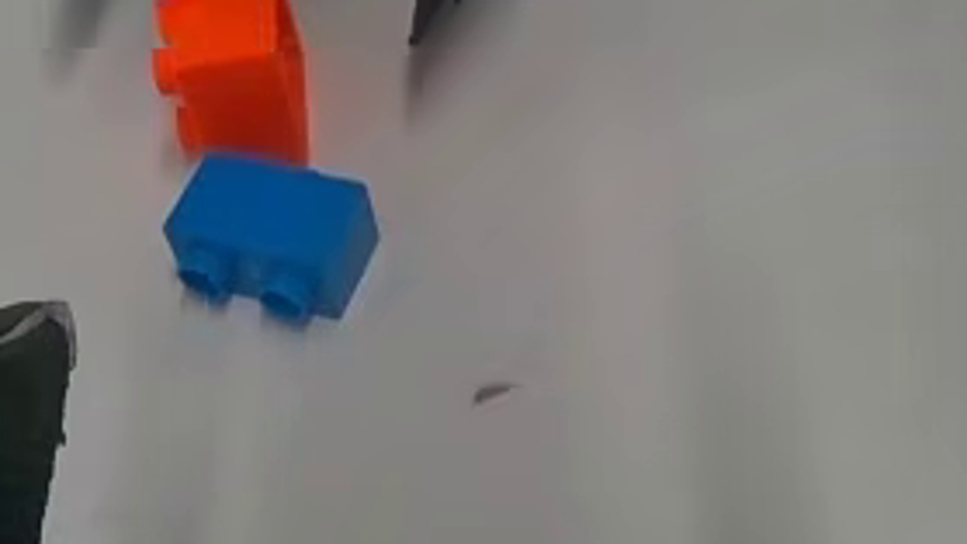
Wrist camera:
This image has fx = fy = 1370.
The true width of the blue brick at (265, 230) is 0.023 m.
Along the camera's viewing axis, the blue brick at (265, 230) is 0.229 m out.
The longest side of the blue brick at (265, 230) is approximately 0.034 m.
